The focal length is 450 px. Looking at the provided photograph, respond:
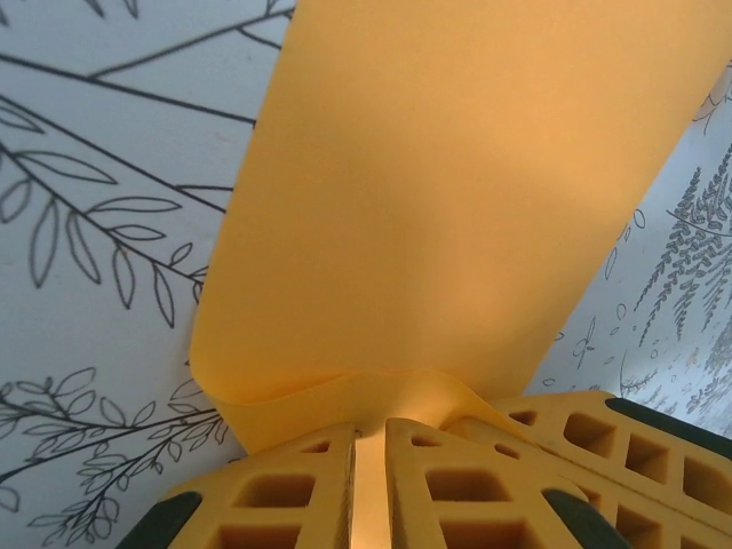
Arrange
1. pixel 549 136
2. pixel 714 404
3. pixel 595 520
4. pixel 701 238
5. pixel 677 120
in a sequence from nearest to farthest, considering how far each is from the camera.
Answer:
pixel 595 520, pixel 549 136, pixel 677 120, pixel 701 238, pixel 714 404

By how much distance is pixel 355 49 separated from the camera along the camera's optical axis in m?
0.059

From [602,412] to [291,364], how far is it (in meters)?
0.079

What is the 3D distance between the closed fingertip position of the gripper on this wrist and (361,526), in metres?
0.029

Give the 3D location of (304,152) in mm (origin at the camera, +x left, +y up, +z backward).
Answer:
(8, 17, -61)

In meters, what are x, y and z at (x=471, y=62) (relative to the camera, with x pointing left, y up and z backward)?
(-0.017, 0.033, -0.070)

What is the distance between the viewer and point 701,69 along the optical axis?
0.107 metres

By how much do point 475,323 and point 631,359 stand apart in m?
0.113

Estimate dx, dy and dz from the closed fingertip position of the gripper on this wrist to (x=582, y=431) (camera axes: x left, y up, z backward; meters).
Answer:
(-0.052, -0.003, -0.015)

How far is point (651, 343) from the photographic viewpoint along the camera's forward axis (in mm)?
180

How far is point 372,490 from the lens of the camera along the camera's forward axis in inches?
4.11

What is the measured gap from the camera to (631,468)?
103mm

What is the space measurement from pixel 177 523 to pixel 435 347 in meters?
0.057

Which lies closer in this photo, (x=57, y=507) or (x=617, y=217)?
(x=57, y=507)

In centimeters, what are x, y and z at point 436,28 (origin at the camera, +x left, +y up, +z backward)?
(-1.1, 3.5, -6.3)

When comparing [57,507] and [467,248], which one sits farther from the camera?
[467,248]

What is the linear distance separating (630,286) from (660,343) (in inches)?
2.52

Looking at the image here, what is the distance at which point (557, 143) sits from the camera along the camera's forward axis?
0.293 ft

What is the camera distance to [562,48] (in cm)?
7.9

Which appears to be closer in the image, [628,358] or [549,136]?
[549,136]

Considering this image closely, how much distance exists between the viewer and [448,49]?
0.217ft

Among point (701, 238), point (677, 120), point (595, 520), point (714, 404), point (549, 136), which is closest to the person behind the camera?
point (595, 520)

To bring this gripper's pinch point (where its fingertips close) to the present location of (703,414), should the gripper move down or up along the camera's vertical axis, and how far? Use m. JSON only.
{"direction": "down", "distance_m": 0.063}

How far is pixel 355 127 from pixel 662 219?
0.383 ft

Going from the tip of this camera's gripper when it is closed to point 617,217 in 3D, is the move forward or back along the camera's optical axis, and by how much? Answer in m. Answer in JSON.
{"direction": "forward", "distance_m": 0.022}

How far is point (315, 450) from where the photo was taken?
0.260ft

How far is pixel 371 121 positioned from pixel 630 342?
15.0cm
